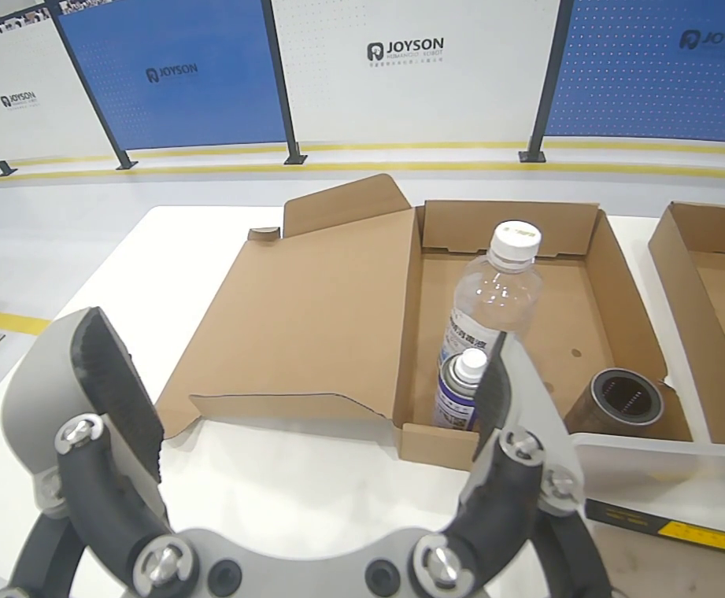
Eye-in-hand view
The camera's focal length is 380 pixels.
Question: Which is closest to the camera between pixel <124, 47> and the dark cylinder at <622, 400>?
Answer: the dark cylinder at <622, 400>

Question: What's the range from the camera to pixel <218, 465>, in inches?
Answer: 13.7 inches

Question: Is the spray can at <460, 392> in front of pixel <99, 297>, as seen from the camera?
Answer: yep

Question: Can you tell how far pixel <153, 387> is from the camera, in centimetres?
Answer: 40.8 centimetres

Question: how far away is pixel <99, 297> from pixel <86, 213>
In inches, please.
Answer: 89.0 inches

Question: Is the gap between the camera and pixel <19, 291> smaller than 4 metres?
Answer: yep

